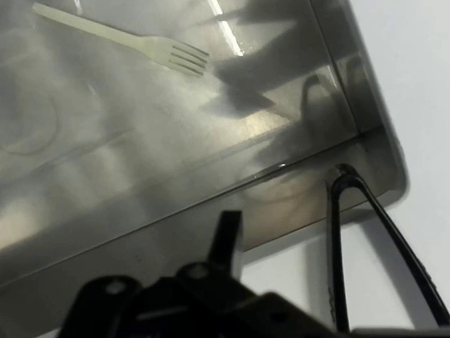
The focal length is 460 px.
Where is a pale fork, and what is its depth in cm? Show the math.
Position in the image: (125, 37)
Edge pixels: (33, 8), (207, 66)
Span in pixels = sqrt((207 - 33)^2 + (66 - 8)^2) = 183 px
True span: about 15.5 cm
Distance from the camera = focal length * true span / span in pixels = 460 * 15.5 / 183 = 39.0 cm
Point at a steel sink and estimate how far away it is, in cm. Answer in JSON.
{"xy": [63, 116], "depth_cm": 42.8}
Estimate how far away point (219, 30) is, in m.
0.409
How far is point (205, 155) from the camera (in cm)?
44.9
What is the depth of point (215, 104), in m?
0.431
